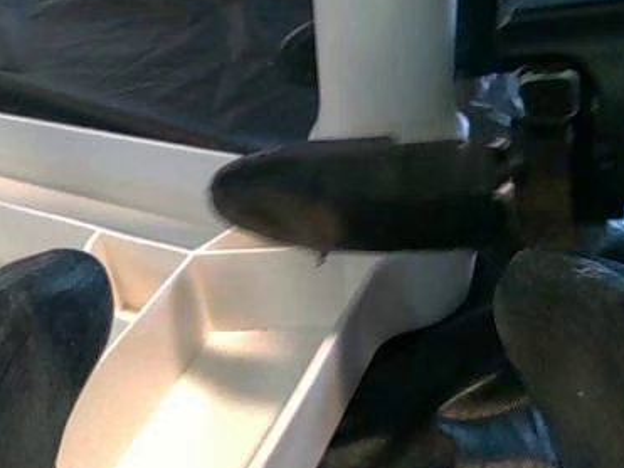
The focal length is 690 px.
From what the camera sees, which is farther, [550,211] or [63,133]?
[63,133]

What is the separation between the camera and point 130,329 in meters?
0.166

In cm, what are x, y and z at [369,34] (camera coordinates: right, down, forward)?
(1.4, -5.0, 17.1)

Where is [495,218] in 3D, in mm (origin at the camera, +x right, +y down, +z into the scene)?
(40, -4, 157)

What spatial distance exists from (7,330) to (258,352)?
0.118 metres

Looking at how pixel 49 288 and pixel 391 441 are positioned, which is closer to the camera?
pixel 49 288

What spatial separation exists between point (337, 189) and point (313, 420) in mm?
53

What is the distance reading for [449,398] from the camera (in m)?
0.172

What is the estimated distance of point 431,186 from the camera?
0.517 feet

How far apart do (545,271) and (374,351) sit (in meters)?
0.096

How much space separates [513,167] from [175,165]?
12.2cm

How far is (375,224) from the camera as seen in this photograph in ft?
0.538

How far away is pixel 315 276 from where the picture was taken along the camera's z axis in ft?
0.600

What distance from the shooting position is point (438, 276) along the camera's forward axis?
0.189m

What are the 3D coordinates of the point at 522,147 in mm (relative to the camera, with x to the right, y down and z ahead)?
(44, -18, 149)

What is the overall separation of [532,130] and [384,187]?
0.034m

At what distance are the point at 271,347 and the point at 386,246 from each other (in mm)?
44

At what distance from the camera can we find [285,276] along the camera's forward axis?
0.184 m

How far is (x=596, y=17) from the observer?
14.3 centimetres

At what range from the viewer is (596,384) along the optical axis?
0.083 metres

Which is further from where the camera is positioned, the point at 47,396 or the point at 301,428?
the point at 301,428

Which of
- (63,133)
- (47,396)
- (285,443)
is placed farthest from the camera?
(63,133)

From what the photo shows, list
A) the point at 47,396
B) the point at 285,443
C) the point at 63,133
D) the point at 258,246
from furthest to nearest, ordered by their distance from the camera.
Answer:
1. the point at 63,133
2. the point at 258,246
3. the point at 285,443
4. the point at 47,396
